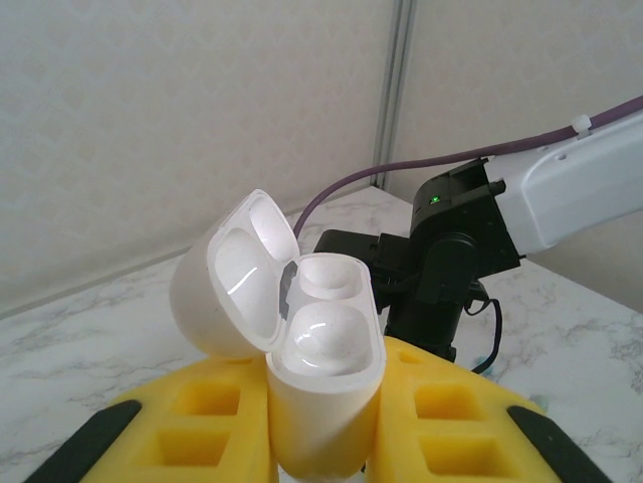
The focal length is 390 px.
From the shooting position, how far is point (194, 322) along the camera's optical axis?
0.062m

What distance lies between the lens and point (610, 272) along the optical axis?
0.683 meters

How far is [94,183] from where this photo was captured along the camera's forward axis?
55.3cm

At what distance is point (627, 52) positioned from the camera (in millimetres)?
577

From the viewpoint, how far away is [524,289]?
643mm

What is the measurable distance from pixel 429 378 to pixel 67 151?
0.583 meters

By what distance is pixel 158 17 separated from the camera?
0.510 metres

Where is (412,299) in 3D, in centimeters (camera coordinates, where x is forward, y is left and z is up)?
(29.9, -7.1, -4.5)

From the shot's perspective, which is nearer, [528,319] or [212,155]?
[528,319]

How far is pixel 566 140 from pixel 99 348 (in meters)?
0.530

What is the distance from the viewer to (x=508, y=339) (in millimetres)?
544

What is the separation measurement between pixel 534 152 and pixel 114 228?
0.581 meters

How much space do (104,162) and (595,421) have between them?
702 millimetres

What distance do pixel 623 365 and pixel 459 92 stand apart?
0.551 metres

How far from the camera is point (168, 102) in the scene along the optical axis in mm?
570

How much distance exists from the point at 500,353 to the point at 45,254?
0.647m

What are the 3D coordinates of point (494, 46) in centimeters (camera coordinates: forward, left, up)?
(70.9, -32.0, 35.3)

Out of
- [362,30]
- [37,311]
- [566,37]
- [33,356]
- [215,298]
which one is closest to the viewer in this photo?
[215,298]

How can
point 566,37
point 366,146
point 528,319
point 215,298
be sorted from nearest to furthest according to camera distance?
1. point 215,298
2. point 528,319
3. point 566,37
4. point 366,146

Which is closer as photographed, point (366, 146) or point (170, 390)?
point (170, 390)

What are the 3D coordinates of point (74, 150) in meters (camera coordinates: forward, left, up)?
(0.516, 0.326, 0.120)

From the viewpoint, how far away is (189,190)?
2.177ft

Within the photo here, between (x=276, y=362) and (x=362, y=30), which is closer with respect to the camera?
(x=276, y=362)
